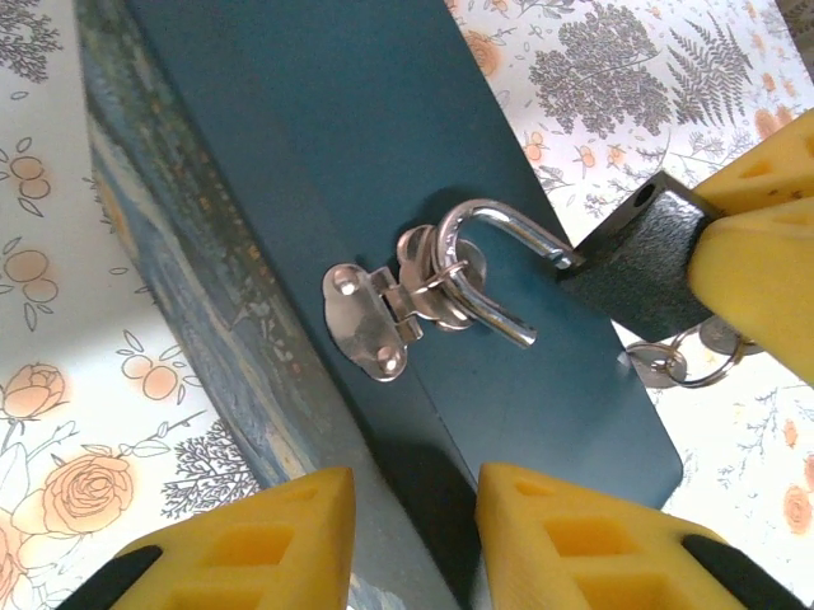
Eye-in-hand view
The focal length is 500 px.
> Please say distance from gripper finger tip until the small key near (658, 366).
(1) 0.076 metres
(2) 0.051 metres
(1) 0.076 metres
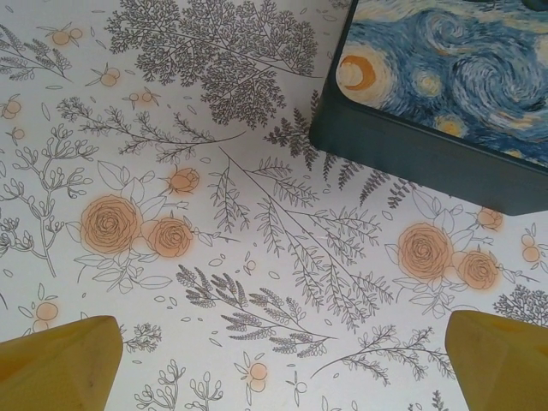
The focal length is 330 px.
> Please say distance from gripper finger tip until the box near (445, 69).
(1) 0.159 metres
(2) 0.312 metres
(1) 0.159 metres
